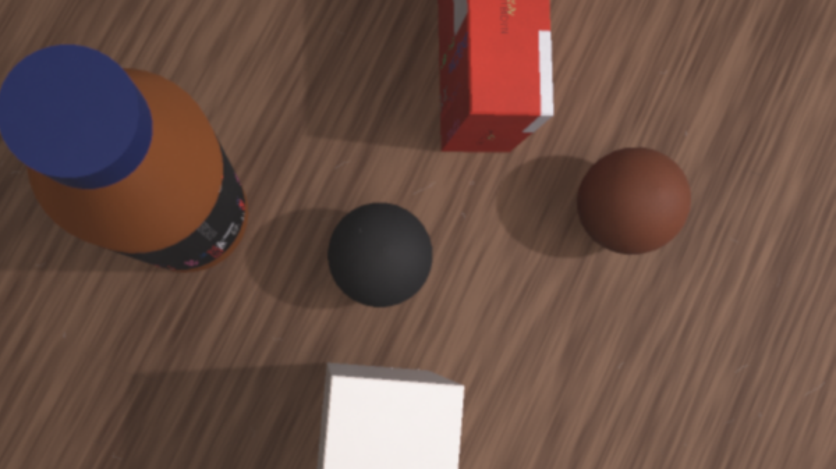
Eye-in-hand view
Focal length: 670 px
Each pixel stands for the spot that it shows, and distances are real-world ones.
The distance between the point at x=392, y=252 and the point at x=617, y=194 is 9.4 cm.
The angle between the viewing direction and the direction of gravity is 12 deg.
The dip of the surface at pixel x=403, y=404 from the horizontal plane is 0 deg.
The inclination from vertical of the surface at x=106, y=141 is 90 deg.
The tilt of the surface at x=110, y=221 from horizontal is 65 deg.
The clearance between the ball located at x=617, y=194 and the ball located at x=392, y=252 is 6.6 cm.
